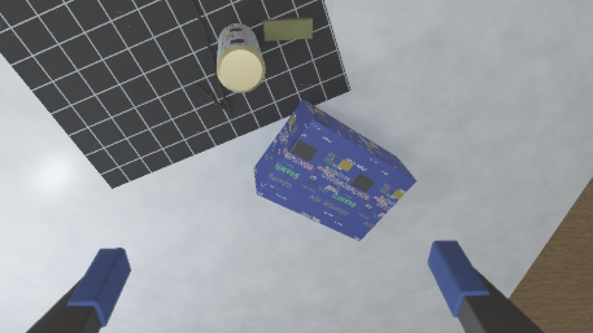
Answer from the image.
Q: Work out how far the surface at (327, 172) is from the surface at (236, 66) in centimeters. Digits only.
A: 22.9
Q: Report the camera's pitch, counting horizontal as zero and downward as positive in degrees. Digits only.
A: 56
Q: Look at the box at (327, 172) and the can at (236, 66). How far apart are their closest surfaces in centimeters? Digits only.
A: 10.4
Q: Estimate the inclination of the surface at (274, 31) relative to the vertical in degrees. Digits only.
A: 90
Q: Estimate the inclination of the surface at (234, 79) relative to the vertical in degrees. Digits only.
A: 89
